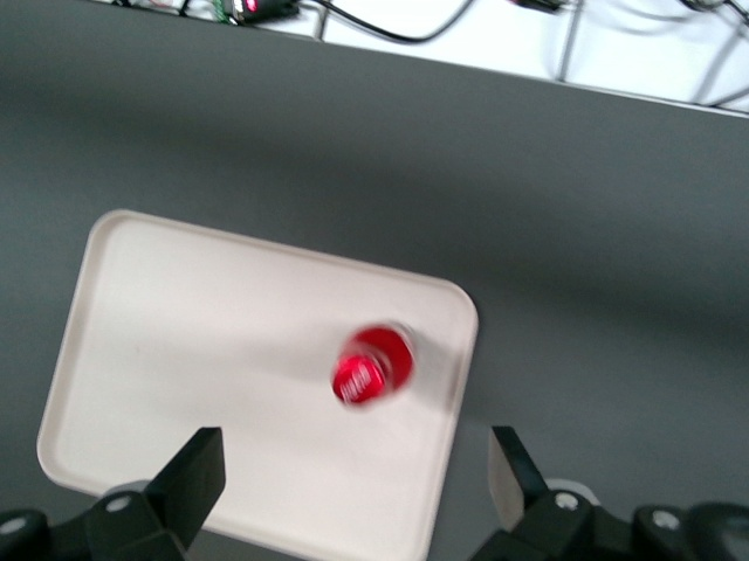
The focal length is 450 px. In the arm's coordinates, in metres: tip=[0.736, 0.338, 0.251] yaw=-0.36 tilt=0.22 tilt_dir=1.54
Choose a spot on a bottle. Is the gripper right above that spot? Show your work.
Bottle: pixel (376, 359)
Where the gripper would land: (379, 385)
Gap right in the image ≈ -0.001 m
Gap up in the image ≈ 0.015 m
Image right, in the arm's axes = (cos(yaw), sin(yaw)) = (cos(-0.36), sin(-0.36)) = (0.936, -0.352)
Image up, in the arm's axes = (-sin(yaw), cos(yaw)) = (0.352, 0.936)
Move = gap right · image right + gap up · image up = -0.001 · (0.936, -0.352) + 0.015 · (0.352, 0.936) = (0.004, 0.014) m
Target = tip + move = (0.736, 0.338) + (0.004, 0.014) = (0.740, 0.352) m
Length of the move = √(0.004² + 0.014²) = 0.015 m
Lined up (within 0.02 m)? 0.015 < 0.02, so yes
